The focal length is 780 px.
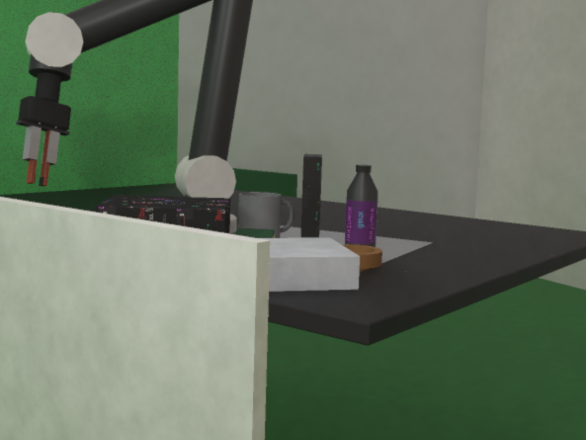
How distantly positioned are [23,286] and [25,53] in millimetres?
1383

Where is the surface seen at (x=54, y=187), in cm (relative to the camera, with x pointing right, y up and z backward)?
(-70.7, 9.7, -235.9)

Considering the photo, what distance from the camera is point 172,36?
104.40 inches

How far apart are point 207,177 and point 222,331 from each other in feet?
2.66

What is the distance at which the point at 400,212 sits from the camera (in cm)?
212.4

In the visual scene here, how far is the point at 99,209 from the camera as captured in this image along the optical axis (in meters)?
1.32

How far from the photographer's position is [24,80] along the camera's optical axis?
7.351 ft

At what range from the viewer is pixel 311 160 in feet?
4.97

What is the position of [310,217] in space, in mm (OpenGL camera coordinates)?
(35, 6, -1530)

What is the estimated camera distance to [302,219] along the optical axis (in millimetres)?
1531

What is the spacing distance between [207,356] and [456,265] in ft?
2.20

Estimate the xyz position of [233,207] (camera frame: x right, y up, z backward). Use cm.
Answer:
(-15.9, 3.5, -211.4)

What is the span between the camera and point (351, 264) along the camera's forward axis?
1.16m

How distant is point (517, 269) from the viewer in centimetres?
136.2

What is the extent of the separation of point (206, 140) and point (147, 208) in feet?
1.07

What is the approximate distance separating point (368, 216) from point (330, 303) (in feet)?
1.38

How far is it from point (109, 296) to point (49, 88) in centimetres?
76.3

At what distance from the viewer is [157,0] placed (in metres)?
1.56
